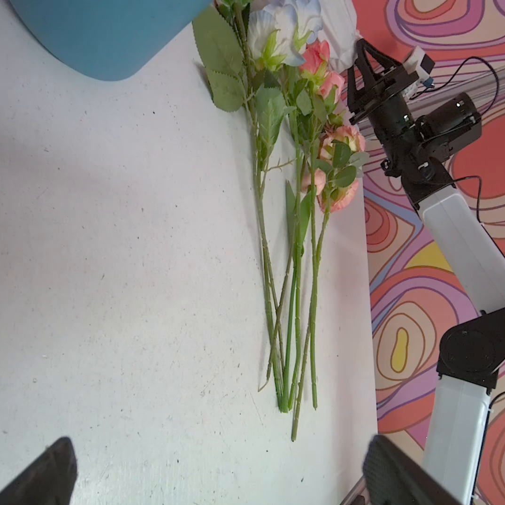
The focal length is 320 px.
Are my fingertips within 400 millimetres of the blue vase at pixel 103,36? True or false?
true
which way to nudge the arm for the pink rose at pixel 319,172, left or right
right
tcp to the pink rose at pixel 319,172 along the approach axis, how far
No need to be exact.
40 centimetres
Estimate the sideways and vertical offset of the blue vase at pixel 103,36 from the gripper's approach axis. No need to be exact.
left: 6 centimetres; up: 12 centimetres
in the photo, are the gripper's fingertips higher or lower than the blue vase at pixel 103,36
lower
